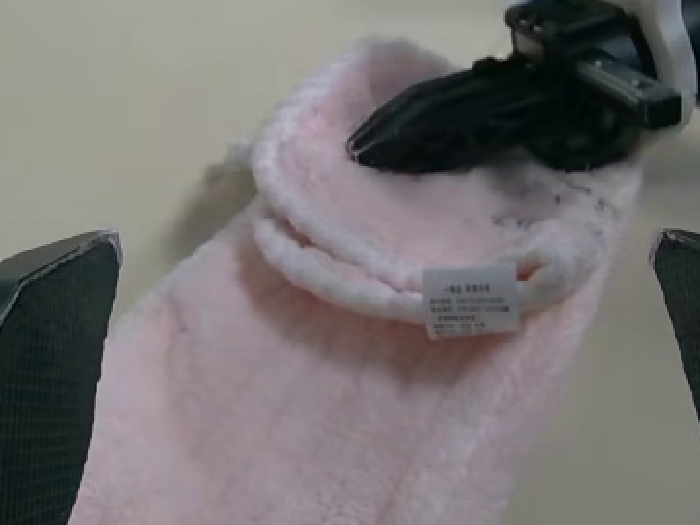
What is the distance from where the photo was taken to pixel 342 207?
259mm

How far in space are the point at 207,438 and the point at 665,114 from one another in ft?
0.590

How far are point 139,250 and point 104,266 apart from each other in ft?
0.532

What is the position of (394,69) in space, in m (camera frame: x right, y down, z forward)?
(0.018, -0.079, 0.311)

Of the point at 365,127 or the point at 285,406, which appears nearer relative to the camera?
the point at 285,406

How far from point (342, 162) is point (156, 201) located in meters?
0.069

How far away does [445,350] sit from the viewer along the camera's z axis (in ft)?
0.737

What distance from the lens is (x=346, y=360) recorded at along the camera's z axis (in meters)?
0.221

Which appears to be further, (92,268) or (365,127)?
(365,127)

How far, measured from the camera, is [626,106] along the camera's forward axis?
0.260 meters

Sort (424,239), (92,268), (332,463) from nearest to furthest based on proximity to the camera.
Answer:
1. (92,268)
2. (332,463)
3. (424,239)

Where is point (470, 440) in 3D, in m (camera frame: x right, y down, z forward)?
(0.031, 0.045, 0.204)

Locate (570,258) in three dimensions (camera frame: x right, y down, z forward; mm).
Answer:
(68, -1, 241)

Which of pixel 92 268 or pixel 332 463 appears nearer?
pixel 92 268

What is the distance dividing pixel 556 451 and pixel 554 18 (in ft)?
0.527

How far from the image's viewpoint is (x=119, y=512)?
0.181 meters

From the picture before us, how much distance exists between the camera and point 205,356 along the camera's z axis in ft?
0.716

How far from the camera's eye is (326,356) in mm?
221

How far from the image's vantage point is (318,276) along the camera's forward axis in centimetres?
22.3

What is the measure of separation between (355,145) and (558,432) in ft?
0.416

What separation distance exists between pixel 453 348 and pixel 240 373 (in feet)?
0.200

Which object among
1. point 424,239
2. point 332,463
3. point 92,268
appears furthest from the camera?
point 424,239

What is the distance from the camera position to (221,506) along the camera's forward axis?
0.184 m
